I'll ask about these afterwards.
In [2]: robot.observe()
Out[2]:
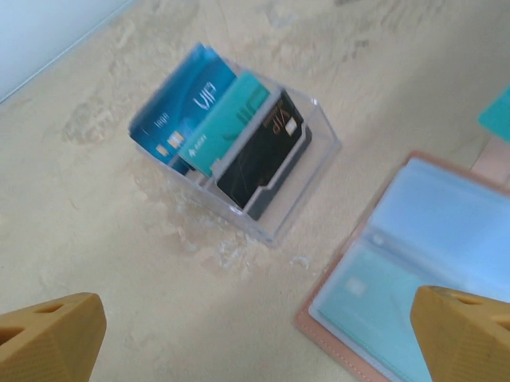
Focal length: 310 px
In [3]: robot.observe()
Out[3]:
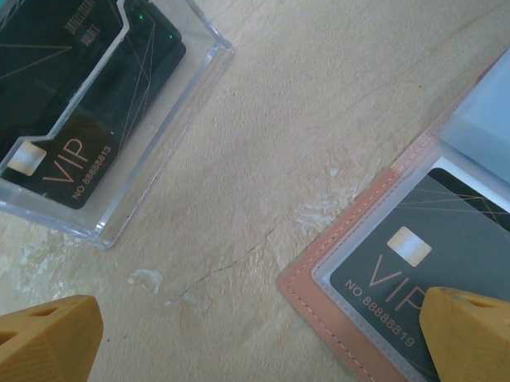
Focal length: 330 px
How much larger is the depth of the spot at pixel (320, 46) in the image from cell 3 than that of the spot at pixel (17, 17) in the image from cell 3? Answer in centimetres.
By about 3.2 centimeters.
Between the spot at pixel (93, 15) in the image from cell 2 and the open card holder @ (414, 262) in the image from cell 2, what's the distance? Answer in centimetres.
Best guess: 59.2 centimeters.
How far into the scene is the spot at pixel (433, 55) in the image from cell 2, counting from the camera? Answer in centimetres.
The depth is 27.7 centimeters.
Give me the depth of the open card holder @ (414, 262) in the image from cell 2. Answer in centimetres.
I'd estimate 20.2 centimeters.
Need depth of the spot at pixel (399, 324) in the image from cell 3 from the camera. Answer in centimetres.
Its depth is about 9.7 centimeters.
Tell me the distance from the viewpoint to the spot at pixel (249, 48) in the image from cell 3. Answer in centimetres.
Maybe 14.8 centimeters.
